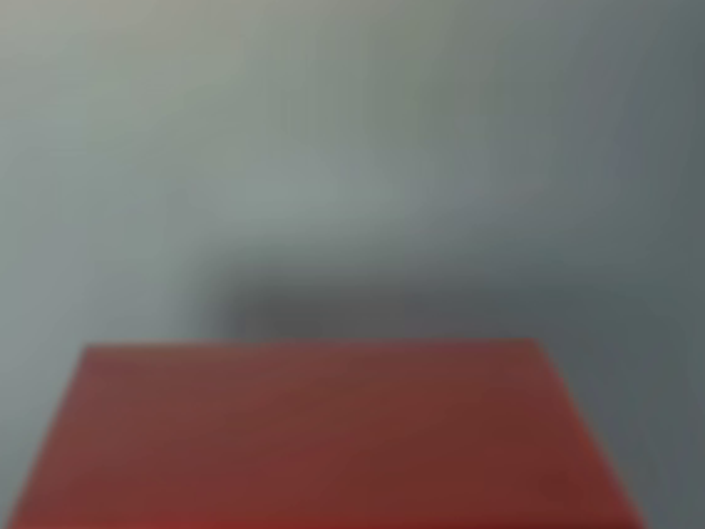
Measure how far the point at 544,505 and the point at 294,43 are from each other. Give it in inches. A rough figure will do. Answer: About 3 in
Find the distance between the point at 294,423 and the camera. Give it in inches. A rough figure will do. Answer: About 4 in
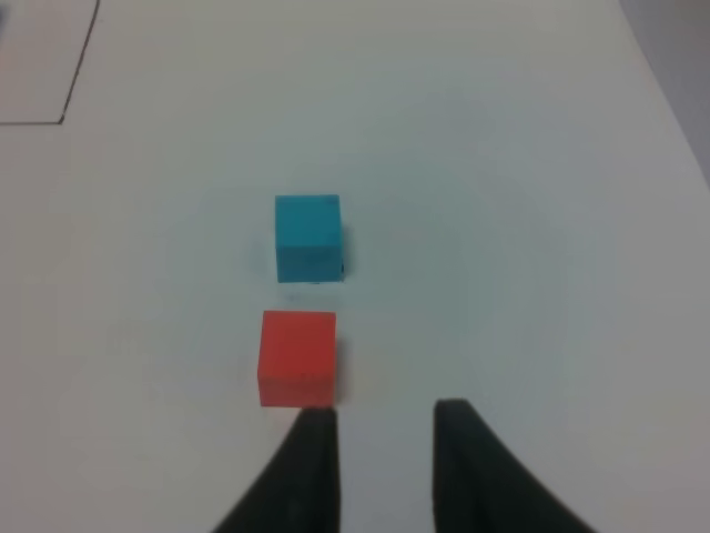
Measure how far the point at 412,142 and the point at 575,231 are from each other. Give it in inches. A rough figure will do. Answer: About 5 in
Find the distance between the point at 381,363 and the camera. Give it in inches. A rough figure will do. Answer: About 16 in
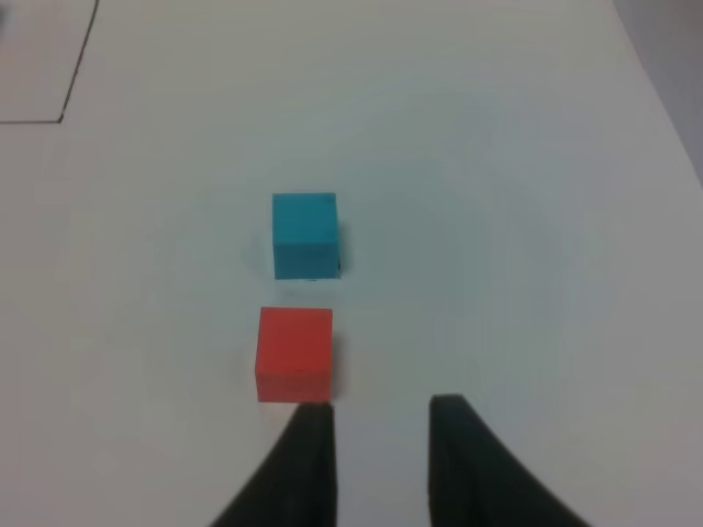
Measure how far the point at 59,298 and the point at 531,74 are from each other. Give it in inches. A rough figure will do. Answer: About 16 in
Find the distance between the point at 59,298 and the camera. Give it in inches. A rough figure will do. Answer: About 16 in
